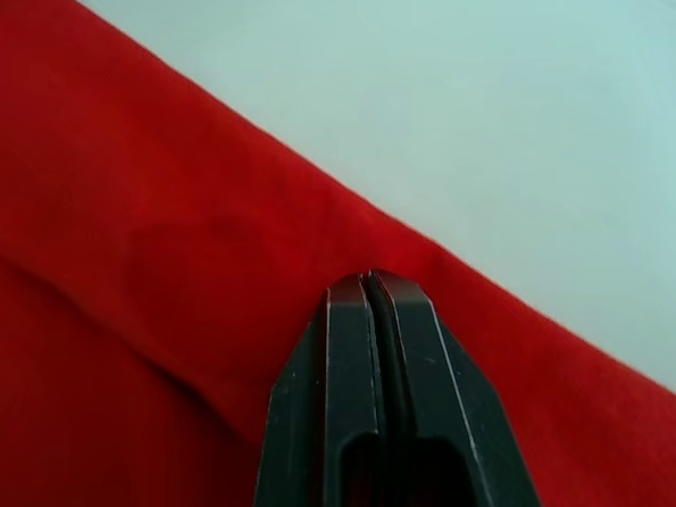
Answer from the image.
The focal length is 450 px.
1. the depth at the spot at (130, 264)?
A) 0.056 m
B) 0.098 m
B) 0.098 m
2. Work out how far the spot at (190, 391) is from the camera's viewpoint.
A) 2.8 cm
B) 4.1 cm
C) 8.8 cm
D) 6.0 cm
C) 8.8 cm
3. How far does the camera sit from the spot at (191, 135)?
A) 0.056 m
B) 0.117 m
B) 0.117 m
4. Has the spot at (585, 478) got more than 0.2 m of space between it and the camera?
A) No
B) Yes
A) No
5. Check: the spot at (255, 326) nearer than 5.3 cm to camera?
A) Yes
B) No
B) No
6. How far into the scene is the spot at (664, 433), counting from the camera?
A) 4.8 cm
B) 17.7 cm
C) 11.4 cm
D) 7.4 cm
D) 7.4 cm
